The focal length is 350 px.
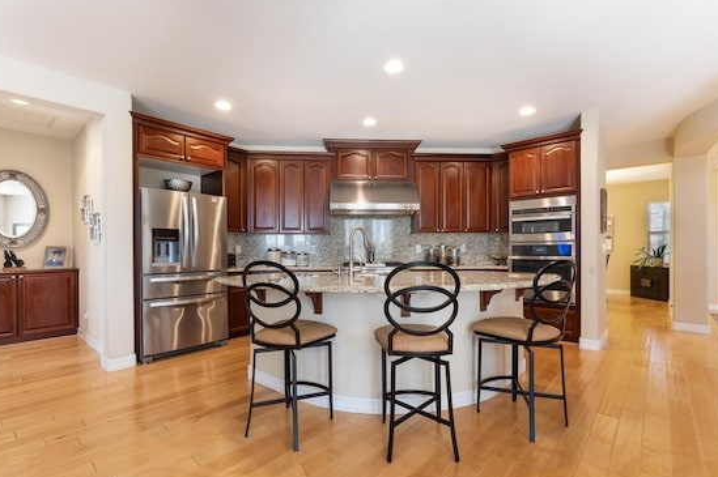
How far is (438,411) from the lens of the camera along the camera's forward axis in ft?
6.70

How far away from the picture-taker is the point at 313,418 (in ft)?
7.66

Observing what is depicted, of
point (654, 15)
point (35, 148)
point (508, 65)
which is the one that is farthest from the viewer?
point (35, 148)

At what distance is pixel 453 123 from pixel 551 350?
282cm

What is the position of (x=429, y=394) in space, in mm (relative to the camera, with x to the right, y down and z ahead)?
(432, 953, 2132)

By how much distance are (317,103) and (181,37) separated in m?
1.45

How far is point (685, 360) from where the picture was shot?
355cm

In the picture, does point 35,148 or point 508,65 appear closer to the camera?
point 508,65

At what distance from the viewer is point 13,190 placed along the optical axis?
4388mm

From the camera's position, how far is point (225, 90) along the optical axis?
340 cm

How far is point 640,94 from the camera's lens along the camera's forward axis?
3.55m

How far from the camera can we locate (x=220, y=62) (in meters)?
2.87

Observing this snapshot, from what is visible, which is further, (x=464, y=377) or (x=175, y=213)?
(x=175, y=213)

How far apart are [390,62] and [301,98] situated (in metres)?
1.09

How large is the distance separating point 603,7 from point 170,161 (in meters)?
3.90

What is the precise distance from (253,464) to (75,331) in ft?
13.4

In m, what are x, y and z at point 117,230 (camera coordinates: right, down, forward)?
(-2.30, -0.07, 3.38)

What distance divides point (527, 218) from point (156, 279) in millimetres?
4340

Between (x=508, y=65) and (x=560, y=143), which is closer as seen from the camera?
(x=508, y=65)

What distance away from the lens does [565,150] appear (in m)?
4.22

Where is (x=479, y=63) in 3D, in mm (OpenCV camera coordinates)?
(966, -1401, 2907)

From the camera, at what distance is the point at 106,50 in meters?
2.70

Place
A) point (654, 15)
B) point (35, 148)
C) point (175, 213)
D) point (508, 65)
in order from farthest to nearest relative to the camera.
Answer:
point (35, 148), point (175, 213), point (508, 65), point (654, 15)
